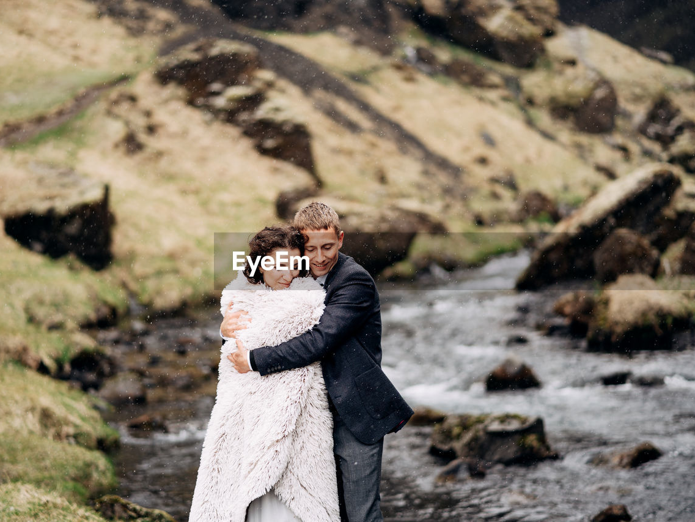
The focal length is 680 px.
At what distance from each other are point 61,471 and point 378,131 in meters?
32.0

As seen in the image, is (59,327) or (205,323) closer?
(59,327)

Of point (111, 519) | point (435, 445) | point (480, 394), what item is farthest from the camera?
point (480, 394)

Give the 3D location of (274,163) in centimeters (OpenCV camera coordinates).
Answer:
(-323, -430, 2976)

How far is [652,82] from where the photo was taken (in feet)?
166

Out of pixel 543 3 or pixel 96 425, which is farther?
pixel 543 3

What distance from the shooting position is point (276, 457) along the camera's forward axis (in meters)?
3.16

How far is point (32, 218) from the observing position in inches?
706

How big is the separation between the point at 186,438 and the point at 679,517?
5921 mm

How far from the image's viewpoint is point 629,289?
45.9ft

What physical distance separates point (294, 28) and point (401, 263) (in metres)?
28.5

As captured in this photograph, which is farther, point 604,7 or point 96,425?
point 604,7

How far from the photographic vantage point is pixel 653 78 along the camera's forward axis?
51.3 m

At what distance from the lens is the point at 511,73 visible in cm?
4986

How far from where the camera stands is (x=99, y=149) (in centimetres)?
2538

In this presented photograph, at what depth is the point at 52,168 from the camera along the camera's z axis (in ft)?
66.4

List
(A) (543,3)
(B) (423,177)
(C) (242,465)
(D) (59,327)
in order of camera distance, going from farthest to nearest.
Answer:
(A) (543,3), (B) (423,177), (D) (59,327), (C) (242,465)

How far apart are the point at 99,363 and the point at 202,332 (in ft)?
13.7

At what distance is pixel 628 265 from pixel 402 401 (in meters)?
14.4

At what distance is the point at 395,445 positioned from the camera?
8814 millimetres

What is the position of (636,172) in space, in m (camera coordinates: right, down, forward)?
(7.82, -2.39, 18.61)

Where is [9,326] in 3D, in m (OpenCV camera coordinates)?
(-6.06, 1.17, 12.02)

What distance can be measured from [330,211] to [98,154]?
78.0 ft
